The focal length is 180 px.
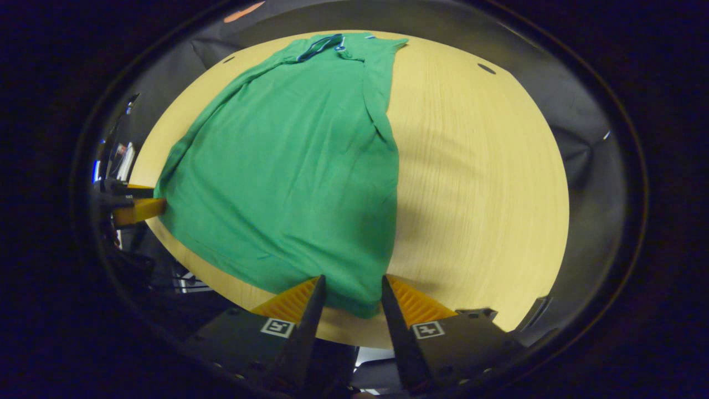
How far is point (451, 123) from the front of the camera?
0.531 feet

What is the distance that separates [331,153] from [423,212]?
0.099 metres

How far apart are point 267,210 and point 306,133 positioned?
0.091 metres

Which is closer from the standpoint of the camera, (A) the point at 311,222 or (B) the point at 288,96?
(A) the point at 311,222

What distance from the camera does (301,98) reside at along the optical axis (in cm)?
17.1

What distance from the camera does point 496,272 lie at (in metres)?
0.123

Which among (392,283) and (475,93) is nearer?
(392,283)

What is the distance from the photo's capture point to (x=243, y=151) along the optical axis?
0.157 m

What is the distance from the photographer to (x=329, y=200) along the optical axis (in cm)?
14.4

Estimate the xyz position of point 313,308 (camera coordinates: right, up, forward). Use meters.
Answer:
(-0.026, -0.074, 0.091)

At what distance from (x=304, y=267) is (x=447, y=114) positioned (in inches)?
9.31

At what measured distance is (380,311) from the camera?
0.128 meters

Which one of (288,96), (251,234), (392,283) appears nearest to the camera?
(392,283)

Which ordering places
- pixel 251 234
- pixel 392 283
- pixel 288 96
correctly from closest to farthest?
pixel 392 283, pixel 251 234, pixel 288 96

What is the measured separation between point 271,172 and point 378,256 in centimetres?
12.7

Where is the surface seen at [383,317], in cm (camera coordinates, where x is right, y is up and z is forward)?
(2.5, -11.2, 12.5)

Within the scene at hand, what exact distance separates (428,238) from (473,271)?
0.203ft

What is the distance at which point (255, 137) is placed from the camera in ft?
0.524

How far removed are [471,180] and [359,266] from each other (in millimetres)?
138

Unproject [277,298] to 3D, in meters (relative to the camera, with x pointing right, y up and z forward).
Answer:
(-0.051, -0.071, 0.094)

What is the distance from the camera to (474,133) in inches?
6.22

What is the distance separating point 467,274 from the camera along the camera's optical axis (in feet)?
0.416

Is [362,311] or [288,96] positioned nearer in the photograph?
[362,311]
